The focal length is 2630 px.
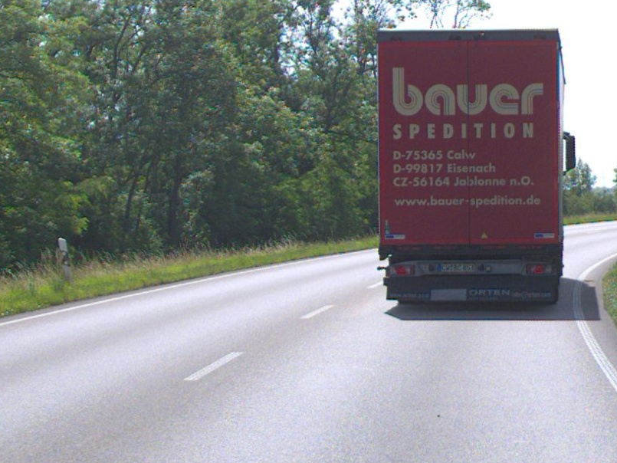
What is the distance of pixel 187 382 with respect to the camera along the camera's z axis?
73.7 feet

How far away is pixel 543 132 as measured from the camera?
35.6m

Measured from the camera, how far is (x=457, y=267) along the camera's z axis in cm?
3582

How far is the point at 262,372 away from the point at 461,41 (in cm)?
1313

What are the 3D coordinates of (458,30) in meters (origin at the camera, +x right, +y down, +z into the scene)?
(2.05, -2.73, 35.86)

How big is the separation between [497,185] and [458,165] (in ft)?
1.92

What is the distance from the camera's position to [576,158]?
3582cm

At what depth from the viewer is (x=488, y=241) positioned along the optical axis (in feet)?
118

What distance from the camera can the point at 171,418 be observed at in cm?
1896

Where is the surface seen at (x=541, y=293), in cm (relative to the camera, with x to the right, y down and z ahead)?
(319, 84, 3587)

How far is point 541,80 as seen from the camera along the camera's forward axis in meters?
35.7

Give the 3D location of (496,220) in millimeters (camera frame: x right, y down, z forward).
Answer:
(2567, -151, 35829)

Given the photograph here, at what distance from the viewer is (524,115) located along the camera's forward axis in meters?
35.7

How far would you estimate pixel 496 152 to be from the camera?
35.8 meters

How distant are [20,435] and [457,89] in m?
19.1
